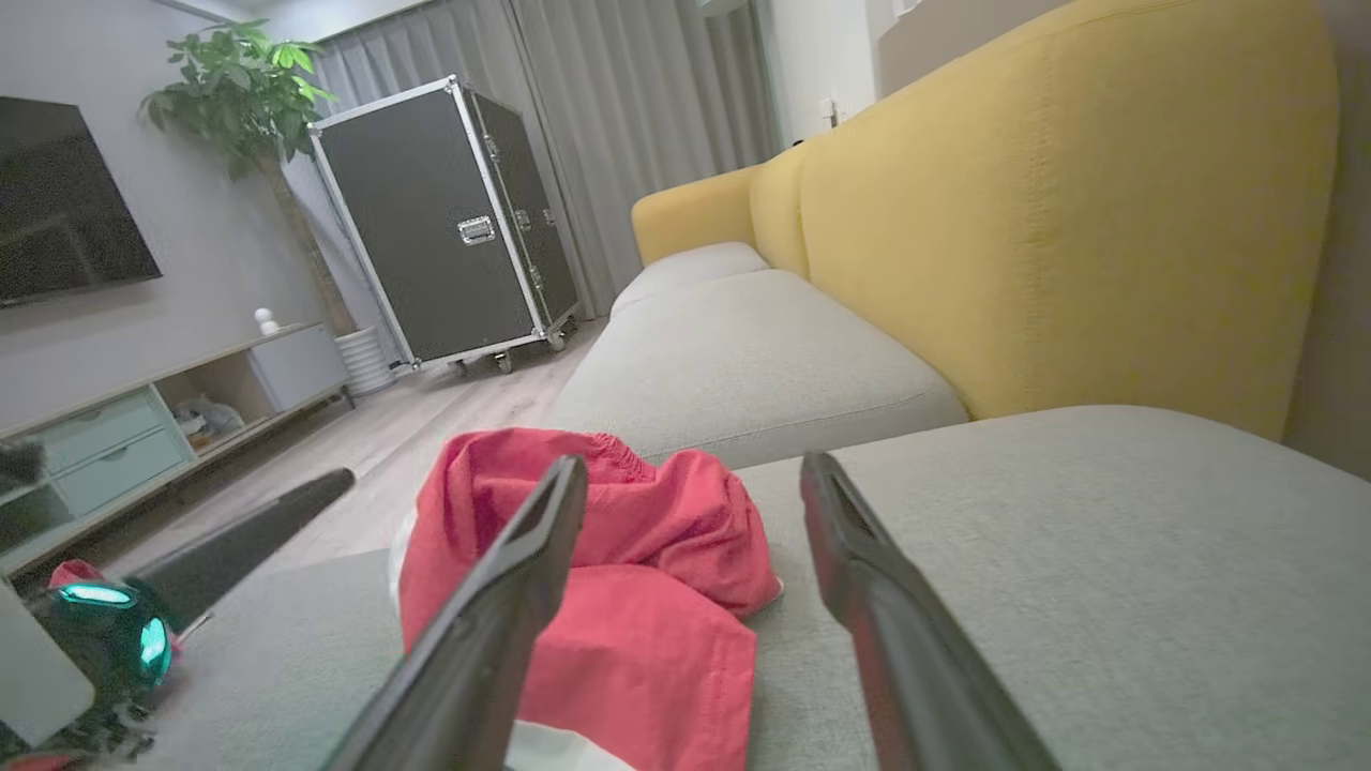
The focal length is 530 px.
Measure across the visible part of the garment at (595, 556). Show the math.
Actual size ≈ 14.7 cm
Opposite edges: (561, 728), (618, 442)
Apparent size = √((618 − 561)² + (728 − 442)²) = 292 px
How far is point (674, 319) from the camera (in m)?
1.08
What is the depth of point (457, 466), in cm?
26.8
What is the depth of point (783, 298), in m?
1.07
